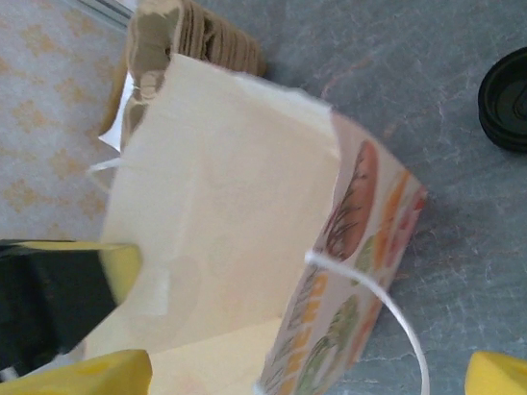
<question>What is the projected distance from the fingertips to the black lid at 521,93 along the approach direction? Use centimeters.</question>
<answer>28.7 centimeters</answer>
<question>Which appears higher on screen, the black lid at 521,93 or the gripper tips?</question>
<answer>the black lid at 521,93</answer>
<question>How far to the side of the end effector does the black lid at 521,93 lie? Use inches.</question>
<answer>7.6 inches right</answer>
